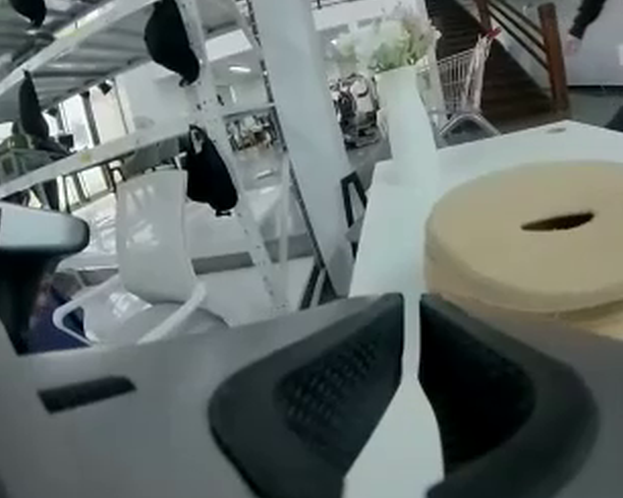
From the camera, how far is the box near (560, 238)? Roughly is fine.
Around 0.17 meters
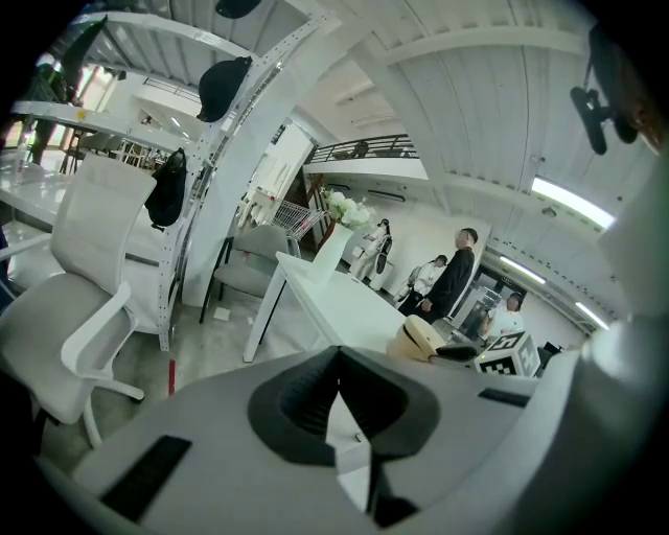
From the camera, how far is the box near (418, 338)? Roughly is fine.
Around 0.31 meters
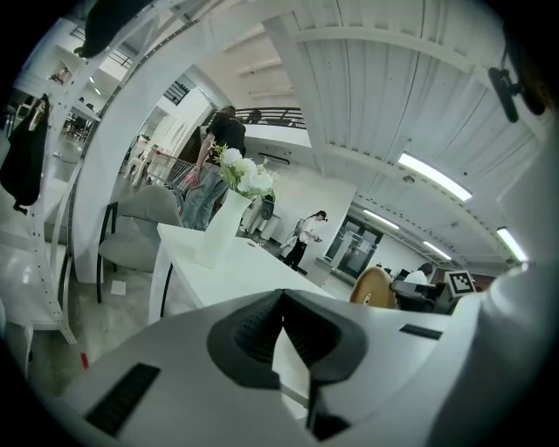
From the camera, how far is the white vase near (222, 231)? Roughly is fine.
Around 0.36 meters
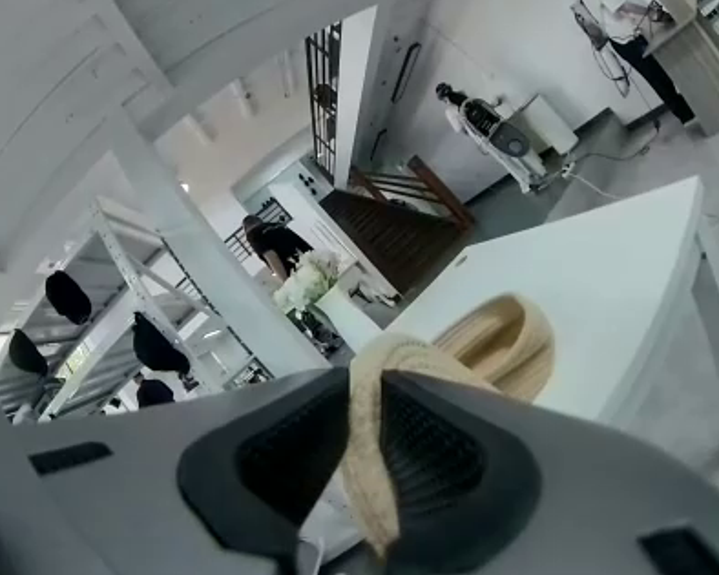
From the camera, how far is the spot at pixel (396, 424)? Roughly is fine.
Around 0.10 meters
